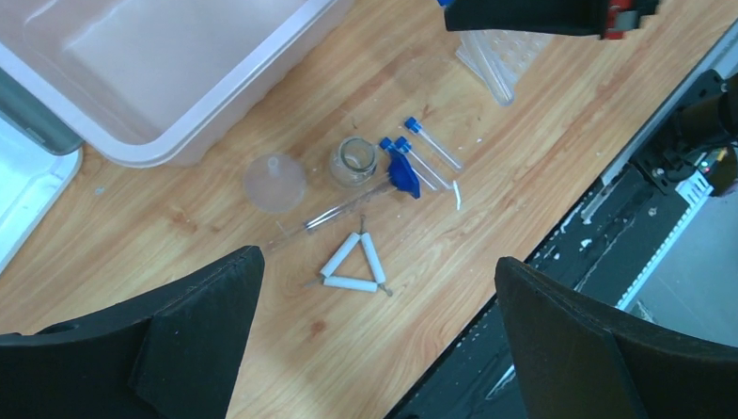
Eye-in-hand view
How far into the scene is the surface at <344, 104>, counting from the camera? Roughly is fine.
44 centimetres, roughly.
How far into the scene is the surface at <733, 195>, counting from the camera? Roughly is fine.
54 centimetres, roughly.
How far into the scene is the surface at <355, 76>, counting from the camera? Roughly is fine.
45 centimetres, roughly.
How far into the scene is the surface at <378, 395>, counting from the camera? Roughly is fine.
42 centimetres, roughly.
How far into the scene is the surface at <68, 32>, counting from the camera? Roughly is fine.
39 centimetres, roughly.
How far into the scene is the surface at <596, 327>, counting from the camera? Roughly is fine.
8 centimetres, roughly.
